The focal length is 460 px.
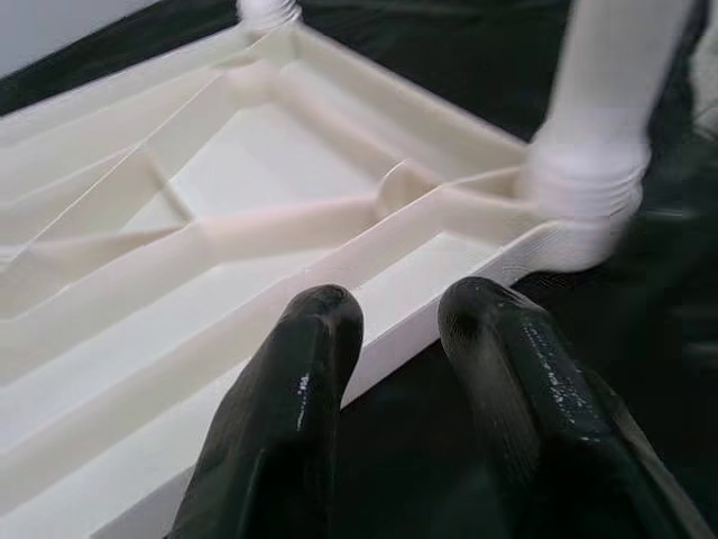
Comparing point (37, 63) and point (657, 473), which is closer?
point (657, 473)

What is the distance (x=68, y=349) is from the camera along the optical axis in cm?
19.5

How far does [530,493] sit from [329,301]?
0.046 m

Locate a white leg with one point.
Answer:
(601, 122)

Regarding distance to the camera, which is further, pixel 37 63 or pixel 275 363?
pixel 37 63

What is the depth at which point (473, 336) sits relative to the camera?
0.082 meters

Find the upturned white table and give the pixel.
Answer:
[202, 243]

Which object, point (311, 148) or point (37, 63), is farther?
point (37, 63)

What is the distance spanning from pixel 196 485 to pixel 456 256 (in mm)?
150

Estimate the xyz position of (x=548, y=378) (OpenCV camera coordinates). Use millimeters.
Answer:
(25, 15, 61)

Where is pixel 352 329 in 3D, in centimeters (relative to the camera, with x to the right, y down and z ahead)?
(-0.2, 1.2, 9.0)

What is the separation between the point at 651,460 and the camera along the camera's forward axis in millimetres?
56

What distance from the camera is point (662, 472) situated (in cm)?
5.6

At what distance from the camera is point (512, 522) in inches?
2.65

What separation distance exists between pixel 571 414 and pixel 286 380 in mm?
37

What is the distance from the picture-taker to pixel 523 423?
6.1 centimetres

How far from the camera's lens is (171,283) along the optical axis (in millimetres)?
207

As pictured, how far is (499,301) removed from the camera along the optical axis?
0.261 ft
